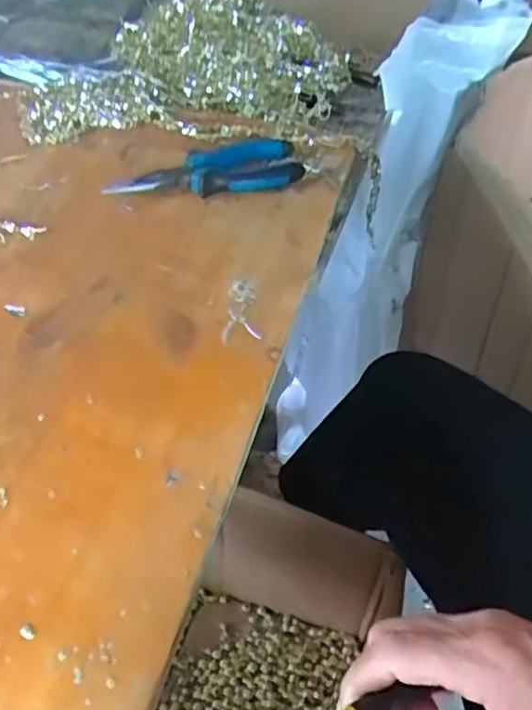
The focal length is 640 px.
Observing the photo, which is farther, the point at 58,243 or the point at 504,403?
the point at 504,403

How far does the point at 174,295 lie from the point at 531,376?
15.88 inches

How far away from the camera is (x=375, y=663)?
273 mm

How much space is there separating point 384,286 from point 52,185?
0.418 meters

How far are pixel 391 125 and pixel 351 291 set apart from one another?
200 millimetres

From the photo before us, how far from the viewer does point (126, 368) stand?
397 mm

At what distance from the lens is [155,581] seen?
31.2cm

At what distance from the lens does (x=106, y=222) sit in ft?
1.587

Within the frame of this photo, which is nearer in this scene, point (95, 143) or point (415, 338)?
point (95, 143)

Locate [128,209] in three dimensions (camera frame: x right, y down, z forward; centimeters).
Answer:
(-10.5, -11.0, 49.1)

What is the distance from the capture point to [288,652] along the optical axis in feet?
2.709

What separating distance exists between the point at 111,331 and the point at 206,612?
583mm

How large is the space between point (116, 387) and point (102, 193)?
0.595 ft

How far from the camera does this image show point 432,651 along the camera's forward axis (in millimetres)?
269

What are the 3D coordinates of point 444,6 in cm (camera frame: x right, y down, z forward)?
(22.1, -43.0, 81.8)

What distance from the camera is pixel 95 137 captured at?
0.551 metres

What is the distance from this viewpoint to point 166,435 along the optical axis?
14.52 inches

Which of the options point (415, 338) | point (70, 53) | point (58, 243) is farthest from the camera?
point (415, 338)

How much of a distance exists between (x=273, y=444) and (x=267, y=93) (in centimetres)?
63.0

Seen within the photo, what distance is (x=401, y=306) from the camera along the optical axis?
0.830 metres

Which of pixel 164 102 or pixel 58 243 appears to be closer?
pixel 58 243

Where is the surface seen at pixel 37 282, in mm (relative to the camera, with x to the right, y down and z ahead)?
(-158, -50, 444)

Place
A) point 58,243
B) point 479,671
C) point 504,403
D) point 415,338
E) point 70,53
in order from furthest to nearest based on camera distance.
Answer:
1. point 415,338
2. point 70,53
3. point 504,403
4. point 58,243
5. point 479,671
